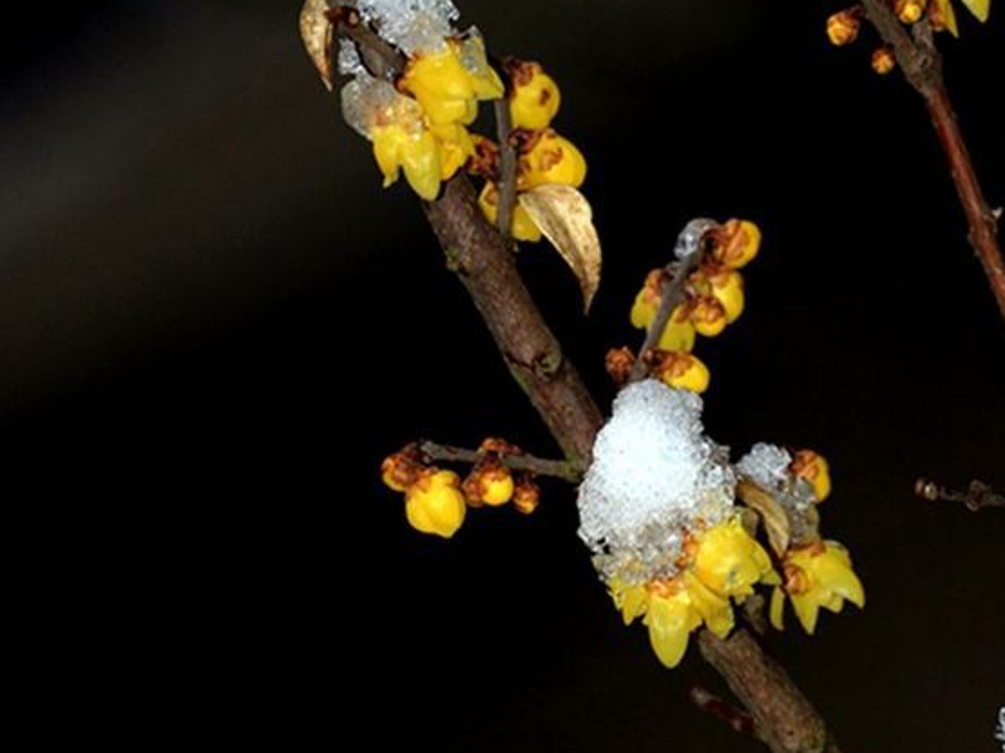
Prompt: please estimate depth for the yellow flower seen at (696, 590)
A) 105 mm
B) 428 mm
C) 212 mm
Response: B) 428 mm

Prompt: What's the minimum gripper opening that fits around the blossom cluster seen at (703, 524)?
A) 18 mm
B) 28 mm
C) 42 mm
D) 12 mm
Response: C) 42 mm

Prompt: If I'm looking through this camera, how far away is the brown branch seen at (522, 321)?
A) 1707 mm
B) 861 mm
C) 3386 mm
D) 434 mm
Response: D) 434 mm

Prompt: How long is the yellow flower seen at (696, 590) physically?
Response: 20 mm.

